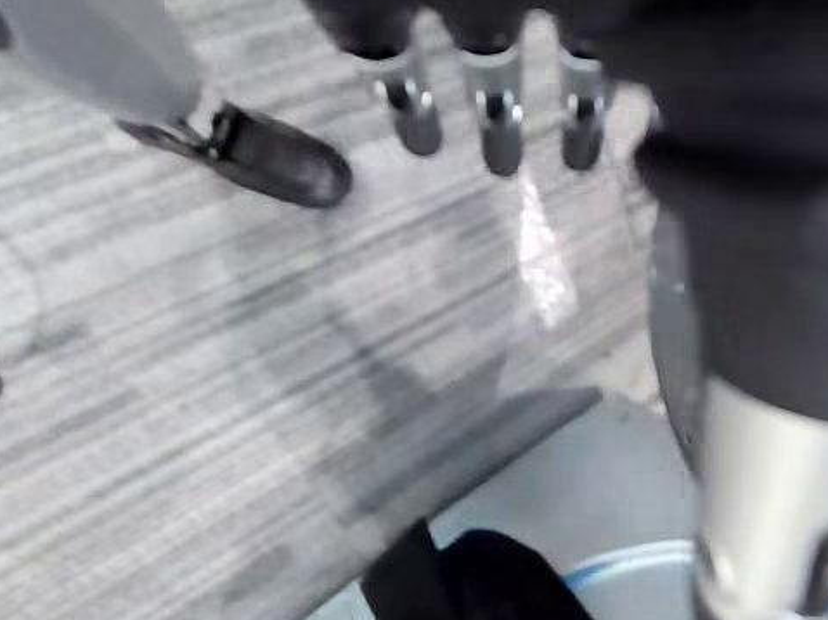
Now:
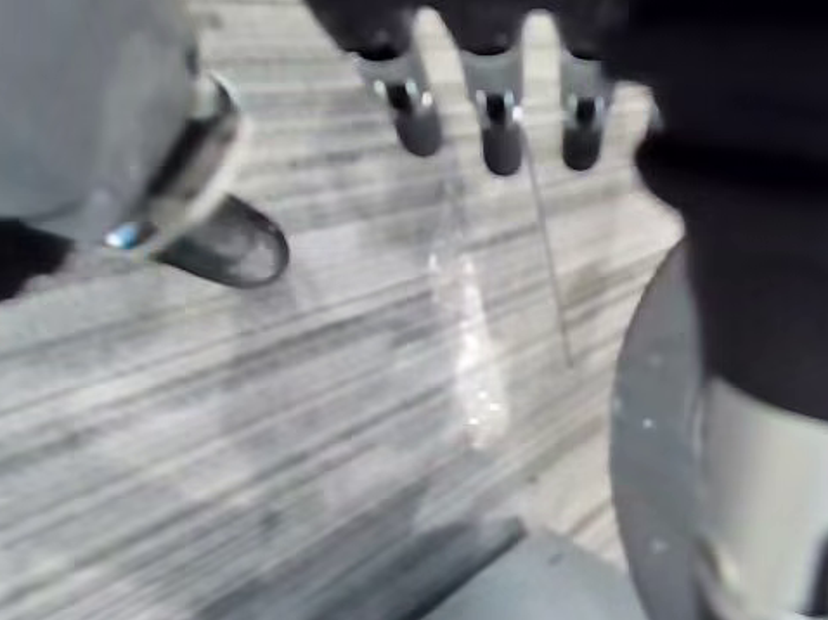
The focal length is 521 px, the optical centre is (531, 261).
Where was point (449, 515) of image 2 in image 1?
[530, 383]
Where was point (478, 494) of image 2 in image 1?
[556, 366]
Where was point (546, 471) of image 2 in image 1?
[621, 347]
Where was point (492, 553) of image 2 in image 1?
[571, 413]
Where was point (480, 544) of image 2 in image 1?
[560, 406]
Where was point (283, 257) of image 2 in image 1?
[348, 178]
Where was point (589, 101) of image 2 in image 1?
on the gripper
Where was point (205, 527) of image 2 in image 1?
[326, 391]
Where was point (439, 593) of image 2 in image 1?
[528, 446]
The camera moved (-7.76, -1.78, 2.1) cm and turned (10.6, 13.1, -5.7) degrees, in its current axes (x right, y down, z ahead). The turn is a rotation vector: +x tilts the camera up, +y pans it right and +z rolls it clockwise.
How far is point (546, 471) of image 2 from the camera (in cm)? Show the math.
In image 1: (621, 347)
Lens distortion: small
Corrected for the turn = (621, 347) rotated by (-10.6, -13.1, 5.7) degrees = (488, 452)
Parallax in x = 488 - 546 = -58 px
Pixels from centre = 488 - 531 = -43 px
Depth = (focal length * move right - pixels from centre * move ahead) / parallax = (521 * (-7.76) - (-43) * 2.1) / (-58) = (-4042.96 - (-90.3)) / (-58) = -3952.66 / (-58) = 68.1 cm
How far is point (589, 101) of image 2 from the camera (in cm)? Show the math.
In image 1: it moves with the camera, so can't triangulate
Estimated depth ~ 15.6 cm
